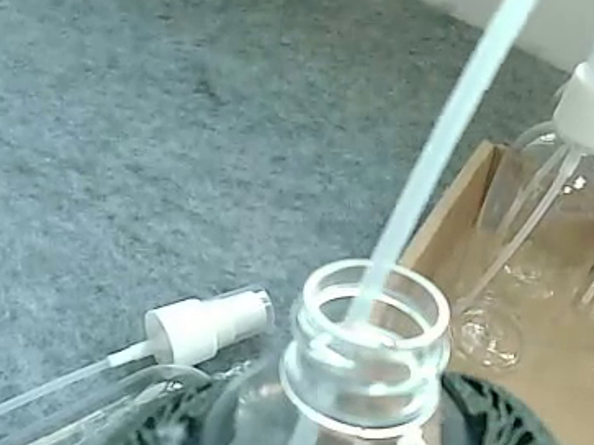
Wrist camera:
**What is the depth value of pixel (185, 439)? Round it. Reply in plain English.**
The camera sees pixel (185, 439) at a depth of 10 centimetres.

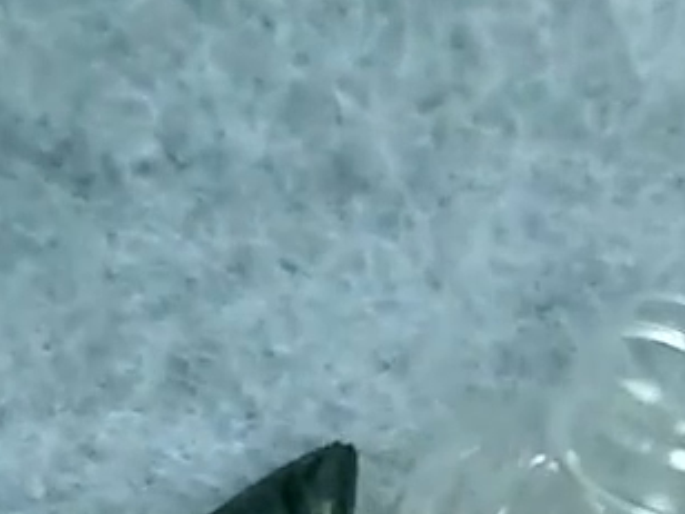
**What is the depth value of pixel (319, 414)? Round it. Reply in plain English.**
The camera sees pixel (319, 414) at a depth of 12 centimetres.

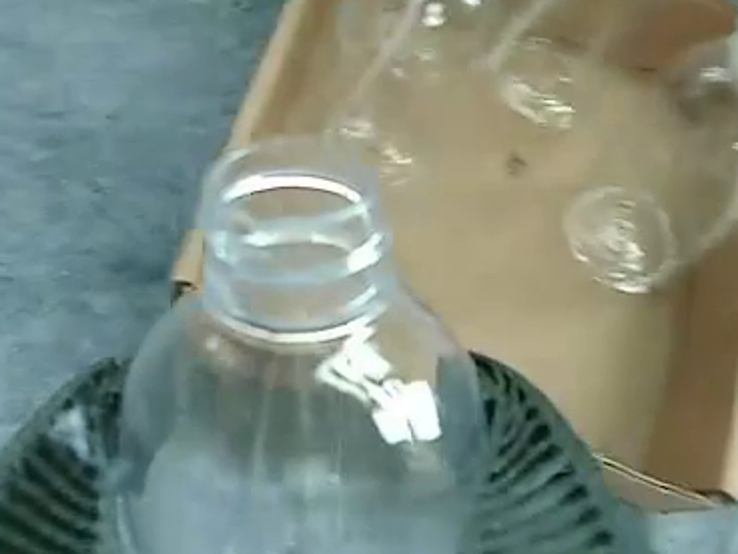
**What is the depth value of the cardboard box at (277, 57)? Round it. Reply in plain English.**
The camera sees the cardboard box at (277, 57) at a depth of 27 centimetres.

